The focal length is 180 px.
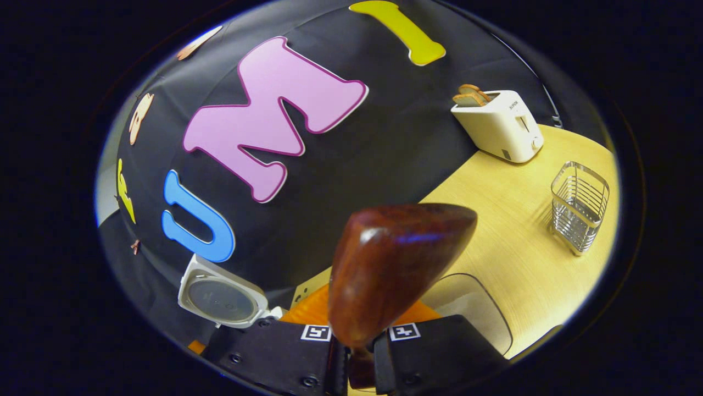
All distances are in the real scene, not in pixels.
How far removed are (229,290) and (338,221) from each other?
349 millimetres

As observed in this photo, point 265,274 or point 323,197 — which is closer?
point 323,197

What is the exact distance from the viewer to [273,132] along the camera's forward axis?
292mm

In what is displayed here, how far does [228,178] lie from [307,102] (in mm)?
253

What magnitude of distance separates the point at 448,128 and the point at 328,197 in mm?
376

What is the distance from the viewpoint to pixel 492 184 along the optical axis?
0.31 m

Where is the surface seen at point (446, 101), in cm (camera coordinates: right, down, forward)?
(24.5, -29.9, 33.7)

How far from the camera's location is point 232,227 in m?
0.39

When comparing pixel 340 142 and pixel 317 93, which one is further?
pixel 340 142

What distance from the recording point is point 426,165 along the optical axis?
1.383ft

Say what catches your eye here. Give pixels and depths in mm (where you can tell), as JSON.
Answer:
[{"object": "clear container", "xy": [472, 308]}, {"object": "wooden spoon", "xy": [392, 264]}, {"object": "wire chopstick holder", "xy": [579, 207]}, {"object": "orange mat", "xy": [312, 308], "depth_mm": 86}, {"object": "wooden table", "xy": [515, 253]}, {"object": "white toaster", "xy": [500, 124]}]

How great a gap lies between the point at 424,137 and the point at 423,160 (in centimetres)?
6.8

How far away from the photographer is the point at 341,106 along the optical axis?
291 millimetres

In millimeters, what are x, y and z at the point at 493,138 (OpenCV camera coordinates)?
(326, -169, 284)

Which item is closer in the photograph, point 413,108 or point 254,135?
point 254,135

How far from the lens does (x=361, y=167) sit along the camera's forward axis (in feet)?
1.27

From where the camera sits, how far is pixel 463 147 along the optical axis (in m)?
0.42

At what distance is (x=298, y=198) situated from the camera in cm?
39.7
